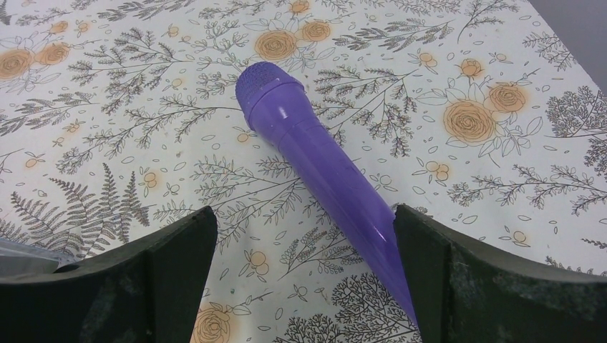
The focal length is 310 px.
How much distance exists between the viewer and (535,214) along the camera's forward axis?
211 mm

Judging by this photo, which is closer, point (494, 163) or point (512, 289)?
point (512, 289)

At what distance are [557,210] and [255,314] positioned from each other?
0.709 feet

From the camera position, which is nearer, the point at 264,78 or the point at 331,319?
the point at 331,319

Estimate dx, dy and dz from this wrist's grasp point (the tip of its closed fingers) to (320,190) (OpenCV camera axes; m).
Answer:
(0.010, -0.008, 0.050)

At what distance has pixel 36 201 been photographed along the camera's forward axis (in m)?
0.238

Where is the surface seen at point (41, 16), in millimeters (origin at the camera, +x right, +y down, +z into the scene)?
(-282, -169, 327)

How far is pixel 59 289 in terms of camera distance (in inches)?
2.22

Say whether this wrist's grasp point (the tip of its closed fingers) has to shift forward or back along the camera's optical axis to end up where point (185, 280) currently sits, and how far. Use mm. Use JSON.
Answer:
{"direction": "back", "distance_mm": 37}

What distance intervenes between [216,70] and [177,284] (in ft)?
0.733

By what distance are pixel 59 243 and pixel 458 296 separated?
10.30 inches

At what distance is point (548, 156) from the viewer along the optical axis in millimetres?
228

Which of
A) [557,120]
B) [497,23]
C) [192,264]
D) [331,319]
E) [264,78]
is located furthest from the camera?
[497,23]

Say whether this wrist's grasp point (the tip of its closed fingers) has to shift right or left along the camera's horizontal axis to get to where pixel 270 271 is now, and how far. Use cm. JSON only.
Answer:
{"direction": "left", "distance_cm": 2.3}

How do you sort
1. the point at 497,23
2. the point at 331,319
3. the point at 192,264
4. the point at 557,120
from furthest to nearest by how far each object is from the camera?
the point at 497,23 → the point at 557,120 → the point at 331,319 → the point at 192,264

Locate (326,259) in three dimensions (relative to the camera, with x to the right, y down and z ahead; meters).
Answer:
(0.014, 0.057, 0.207)

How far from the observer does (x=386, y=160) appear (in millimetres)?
235

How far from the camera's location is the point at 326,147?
202 mm

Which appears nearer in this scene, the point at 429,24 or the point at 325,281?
the point at 325,281

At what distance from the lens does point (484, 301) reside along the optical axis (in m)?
0.074

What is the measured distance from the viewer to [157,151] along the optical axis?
25.0 centimetres

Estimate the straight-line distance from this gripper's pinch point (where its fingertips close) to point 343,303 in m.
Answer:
0.081

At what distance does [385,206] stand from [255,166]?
104 millimetres

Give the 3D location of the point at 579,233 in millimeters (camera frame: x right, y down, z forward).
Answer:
(182, 39, 204)

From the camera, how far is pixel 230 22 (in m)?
0.306

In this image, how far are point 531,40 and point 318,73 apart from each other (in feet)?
0.637

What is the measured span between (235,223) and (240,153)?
0.056 m
